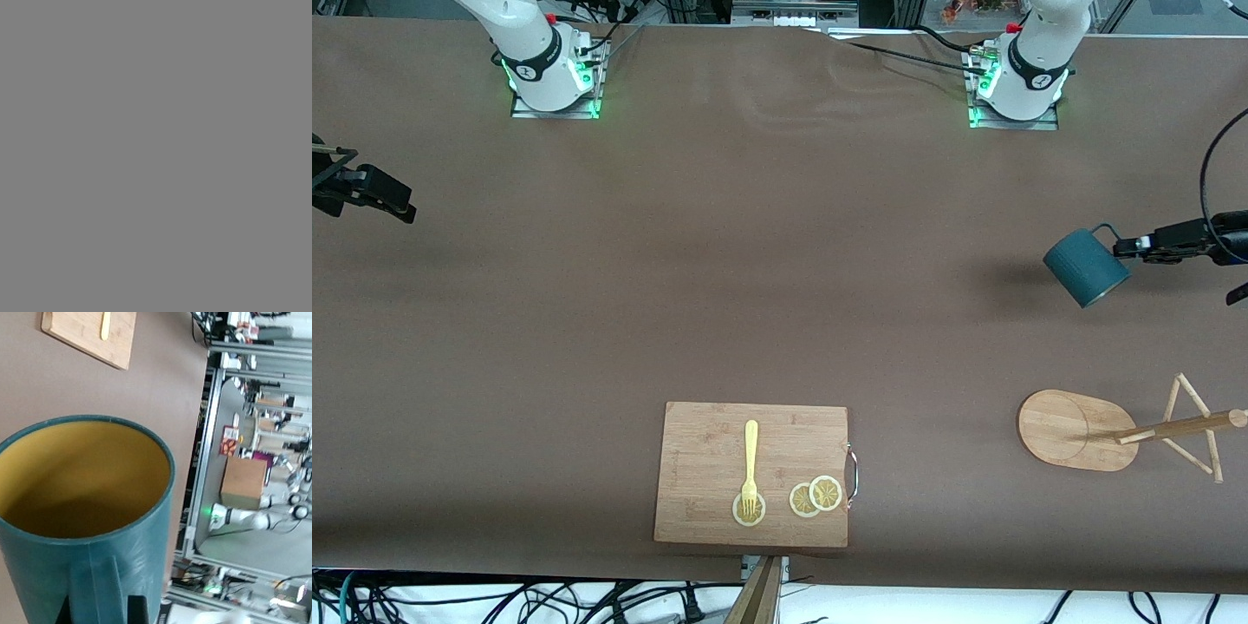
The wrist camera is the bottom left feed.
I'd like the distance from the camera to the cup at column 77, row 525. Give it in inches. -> Approx. 9.1in.
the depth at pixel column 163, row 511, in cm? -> Approx. 15.4cm.
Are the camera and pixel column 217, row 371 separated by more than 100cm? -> Yes.
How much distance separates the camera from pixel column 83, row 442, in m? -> Approx. 0.201m.
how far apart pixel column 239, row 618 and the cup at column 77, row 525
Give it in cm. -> Approx. 114.9cm.
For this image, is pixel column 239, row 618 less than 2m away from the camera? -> Yes.
